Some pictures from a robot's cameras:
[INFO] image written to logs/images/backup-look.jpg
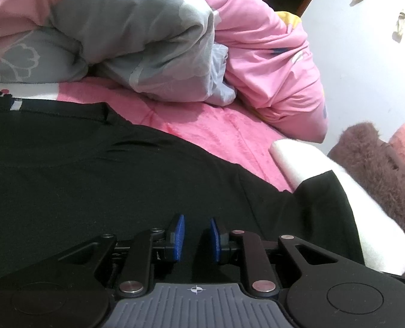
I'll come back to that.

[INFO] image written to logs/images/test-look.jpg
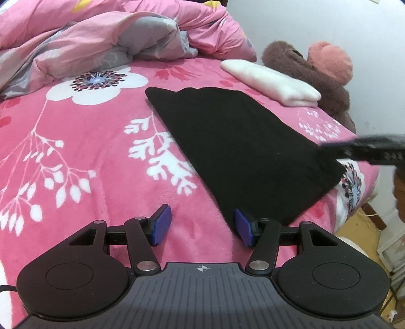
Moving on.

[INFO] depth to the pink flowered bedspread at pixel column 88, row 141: 19.8 cm
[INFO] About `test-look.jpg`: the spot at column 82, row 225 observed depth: 12.4 cm
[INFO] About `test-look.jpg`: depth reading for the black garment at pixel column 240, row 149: 22.7 cm
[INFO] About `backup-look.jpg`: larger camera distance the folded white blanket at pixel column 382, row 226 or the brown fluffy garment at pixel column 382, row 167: the brown fluffy garment
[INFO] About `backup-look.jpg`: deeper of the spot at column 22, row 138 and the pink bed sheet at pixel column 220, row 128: the pink bed sheet at pixel column 220, row 128
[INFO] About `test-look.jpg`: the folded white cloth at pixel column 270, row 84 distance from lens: 44.6 cm
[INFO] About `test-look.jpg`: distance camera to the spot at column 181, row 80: 42.3 cm
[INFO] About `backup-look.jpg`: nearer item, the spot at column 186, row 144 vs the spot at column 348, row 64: the spot at column 186, row 144
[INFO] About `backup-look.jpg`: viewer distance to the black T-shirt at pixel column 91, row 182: 13.0 cm
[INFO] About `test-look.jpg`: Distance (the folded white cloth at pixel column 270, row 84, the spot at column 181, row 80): 23.3 cm
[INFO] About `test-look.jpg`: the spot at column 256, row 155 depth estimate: 22.4 cm
